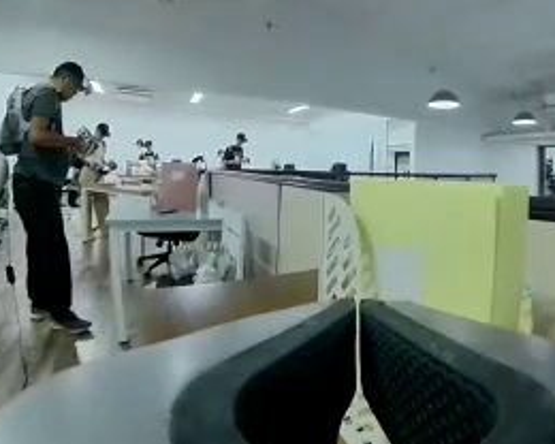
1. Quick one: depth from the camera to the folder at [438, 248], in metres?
0.259 metres
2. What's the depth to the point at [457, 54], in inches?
188.7 inches
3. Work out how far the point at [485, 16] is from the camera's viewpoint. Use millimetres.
3600 millimetres
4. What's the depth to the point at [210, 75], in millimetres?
4559 millimetres
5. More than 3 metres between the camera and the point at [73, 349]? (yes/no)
no
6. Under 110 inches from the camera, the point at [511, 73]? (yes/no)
no
